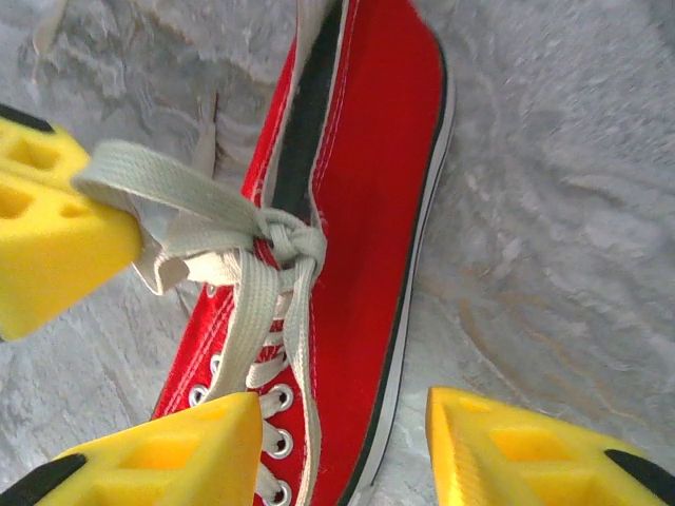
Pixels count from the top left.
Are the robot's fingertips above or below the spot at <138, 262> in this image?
The robot's fingertips appear below the spot at <138, 262> in the image.
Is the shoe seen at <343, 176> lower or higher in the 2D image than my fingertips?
The shoe seen at <343, 176> is higher in the 2D image.
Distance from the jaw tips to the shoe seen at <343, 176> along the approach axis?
That'd be 6.8 cm.
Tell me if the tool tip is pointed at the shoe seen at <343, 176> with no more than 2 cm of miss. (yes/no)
No.
